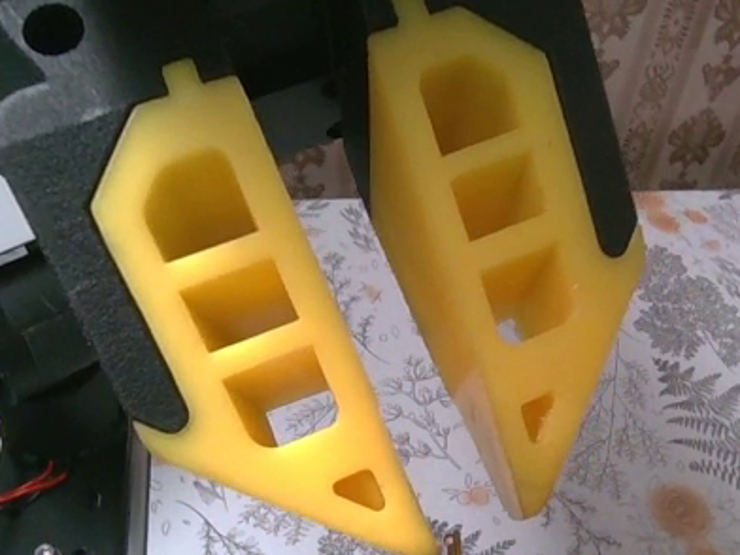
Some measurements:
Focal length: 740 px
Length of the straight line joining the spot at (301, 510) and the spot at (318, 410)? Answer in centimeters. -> 40.6 cm
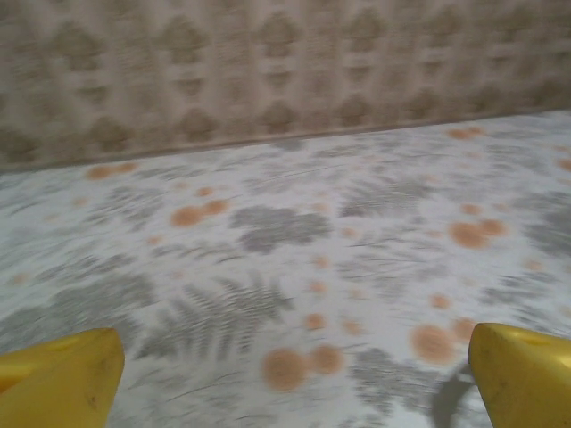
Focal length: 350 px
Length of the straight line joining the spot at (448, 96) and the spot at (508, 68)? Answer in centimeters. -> 12.3 cm
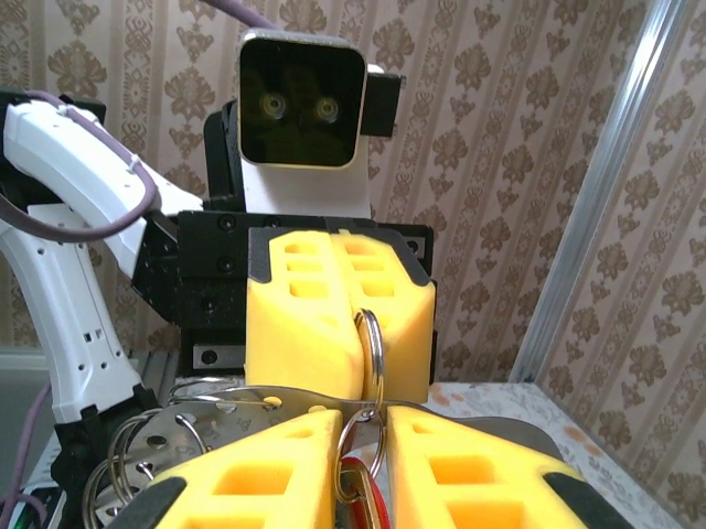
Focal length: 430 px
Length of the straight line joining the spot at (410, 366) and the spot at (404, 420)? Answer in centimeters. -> 2.1 cm
